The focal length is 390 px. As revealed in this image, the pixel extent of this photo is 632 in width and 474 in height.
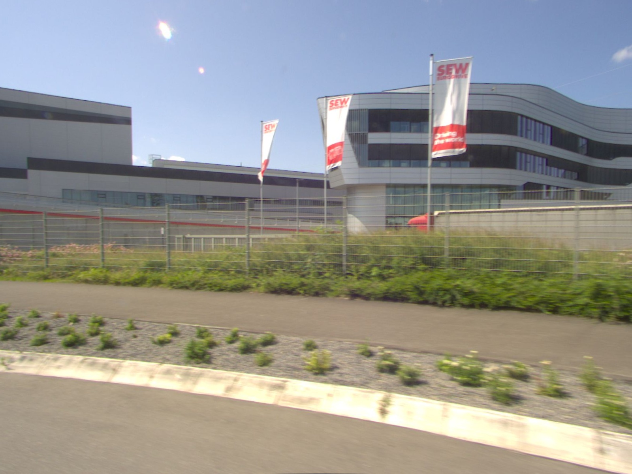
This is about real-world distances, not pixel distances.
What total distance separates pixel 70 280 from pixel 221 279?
17.4ft

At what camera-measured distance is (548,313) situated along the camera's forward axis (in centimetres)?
629

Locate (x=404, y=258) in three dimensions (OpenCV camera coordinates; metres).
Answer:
(1.94, 0.44, 8.45)

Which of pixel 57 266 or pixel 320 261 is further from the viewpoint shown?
pixel 57 266

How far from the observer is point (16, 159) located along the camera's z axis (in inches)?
2939

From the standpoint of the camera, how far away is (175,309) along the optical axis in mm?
7288

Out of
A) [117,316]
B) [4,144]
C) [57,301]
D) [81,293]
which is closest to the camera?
[117,316]

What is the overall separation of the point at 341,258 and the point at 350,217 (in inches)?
36.5

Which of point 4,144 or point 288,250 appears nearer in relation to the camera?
point 288,250

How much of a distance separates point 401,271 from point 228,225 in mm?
44574

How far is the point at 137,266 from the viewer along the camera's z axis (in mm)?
11234

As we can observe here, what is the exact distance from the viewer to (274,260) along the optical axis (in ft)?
30.6

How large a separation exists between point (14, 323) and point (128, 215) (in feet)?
132

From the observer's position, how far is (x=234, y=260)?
993 centimetres

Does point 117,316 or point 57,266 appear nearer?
point 117,316

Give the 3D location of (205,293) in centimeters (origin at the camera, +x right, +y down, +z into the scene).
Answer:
(-251, 123, 881)

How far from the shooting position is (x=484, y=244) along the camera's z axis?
843cm

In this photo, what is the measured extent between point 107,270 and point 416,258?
324 inches

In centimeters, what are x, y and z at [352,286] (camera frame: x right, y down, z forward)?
(76, 99, 798)

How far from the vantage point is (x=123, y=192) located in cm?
6671

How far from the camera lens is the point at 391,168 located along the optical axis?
4740cm

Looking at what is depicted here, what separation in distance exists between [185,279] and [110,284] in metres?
2.55

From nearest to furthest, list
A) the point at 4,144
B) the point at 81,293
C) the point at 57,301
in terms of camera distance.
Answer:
the point at 57,301, the point at 81,293, the point at 4,144
